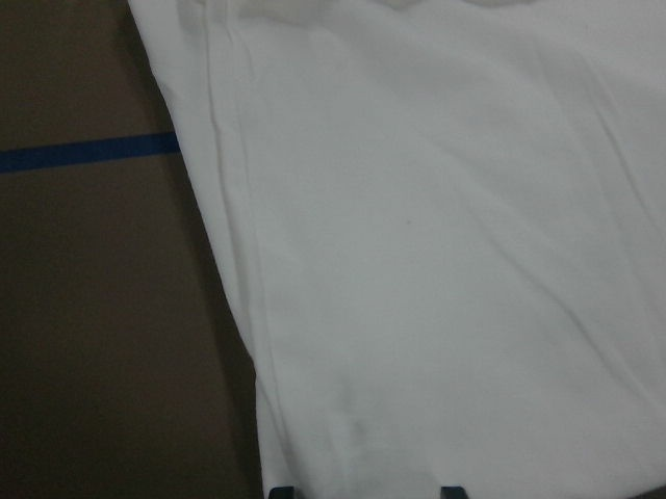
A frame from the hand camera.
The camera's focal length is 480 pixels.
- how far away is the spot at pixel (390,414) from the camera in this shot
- 18.3 centimetres
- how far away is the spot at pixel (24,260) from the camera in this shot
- 19.1 centimetres
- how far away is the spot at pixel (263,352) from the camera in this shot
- 18.3 centimetres
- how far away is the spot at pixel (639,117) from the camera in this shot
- 23.6 centimetres
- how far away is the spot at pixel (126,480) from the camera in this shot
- 17.3 centimetres
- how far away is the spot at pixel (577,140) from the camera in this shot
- 23.2 centimetres
